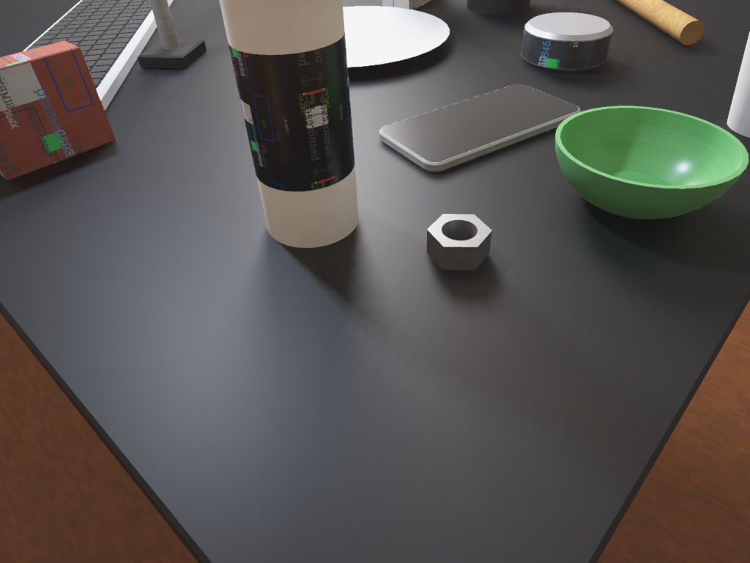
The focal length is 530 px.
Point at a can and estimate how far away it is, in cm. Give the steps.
Position in the image: (566, 42)
Opposite edges: (523, 38), (608, 46)
Size in the image = sqrt((608 - 523)^2 + (46 - 38)^2) = 85 px
Actual size: about 8.1 cm
Depth = focal length * actual size / size in the image = 530 * 8.1 / 85 = 50.5 cm
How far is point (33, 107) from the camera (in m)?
0.400
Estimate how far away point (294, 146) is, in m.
0.284
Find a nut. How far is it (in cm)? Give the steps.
Position in the image: (458, 250)
Opposite edges: (427, 240), (490, 243)
Size in the image = sqrt((490 - 427)^2 + (243 - 240)^2) = 63 px
Actual size: about 3.6 cm
Depth = focal length * actual size / size in the image = 530 * 3.6 / 63 = 30.3 cm
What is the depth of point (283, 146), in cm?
28.5
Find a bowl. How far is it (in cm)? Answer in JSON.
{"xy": [647, 160], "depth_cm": 37.2}
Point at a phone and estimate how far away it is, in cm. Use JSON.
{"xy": [476, 126], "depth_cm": 42.8}
